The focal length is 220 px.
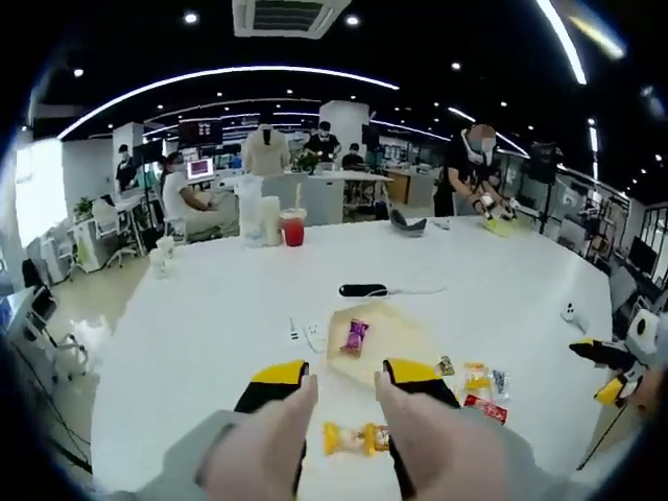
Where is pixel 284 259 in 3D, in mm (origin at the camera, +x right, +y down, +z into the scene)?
(-183, 3, 693)

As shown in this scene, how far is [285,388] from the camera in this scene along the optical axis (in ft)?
0.256

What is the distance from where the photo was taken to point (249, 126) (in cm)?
478.7

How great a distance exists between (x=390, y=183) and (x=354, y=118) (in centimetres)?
210.1

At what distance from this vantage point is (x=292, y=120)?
16.930 feet

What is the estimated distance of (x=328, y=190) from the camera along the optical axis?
2.706m

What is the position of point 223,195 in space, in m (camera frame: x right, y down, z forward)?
(-1.221, -0.653, 1.996)

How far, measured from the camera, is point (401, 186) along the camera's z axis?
4425 millimetres

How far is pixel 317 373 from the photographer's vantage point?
1.098 feet

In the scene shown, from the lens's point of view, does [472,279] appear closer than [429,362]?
No

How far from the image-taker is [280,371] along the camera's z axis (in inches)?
3.60

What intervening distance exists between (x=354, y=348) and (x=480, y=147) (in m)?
1.586

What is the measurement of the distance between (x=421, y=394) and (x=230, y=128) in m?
6.455

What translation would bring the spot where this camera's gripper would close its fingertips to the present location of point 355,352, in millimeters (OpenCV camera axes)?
(28, 117, 244)

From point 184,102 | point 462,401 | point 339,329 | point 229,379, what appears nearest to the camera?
point 462,401

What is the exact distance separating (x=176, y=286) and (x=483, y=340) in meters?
0.812

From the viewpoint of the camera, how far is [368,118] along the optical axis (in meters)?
5.017

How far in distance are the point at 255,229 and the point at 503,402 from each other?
2.759 ft

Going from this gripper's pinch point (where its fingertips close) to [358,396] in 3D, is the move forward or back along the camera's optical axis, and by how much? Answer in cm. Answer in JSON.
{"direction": "forward", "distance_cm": 17.2}

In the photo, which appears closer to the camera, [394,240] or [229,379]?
[229,379]

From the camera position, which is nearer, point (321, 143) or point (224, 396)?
point (224, 396)

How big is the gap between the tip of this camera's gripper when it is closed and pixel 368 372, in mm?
255

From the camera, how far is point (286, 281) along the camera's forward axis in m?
0.582

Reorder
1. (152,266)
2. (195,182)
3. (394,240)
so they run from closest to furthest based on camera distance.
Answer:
(152,266)
(394,240)
(195,182)

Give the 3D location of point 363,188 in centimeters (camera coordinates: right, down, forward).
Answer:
(44.2, -137.6, 416.6)

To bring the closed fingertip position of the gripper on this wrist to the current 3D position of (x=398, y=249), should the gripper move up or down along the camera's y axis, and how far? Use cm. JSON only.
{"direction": "up", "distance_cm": 8.2}

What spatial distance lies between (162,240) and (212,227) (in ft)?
3.996
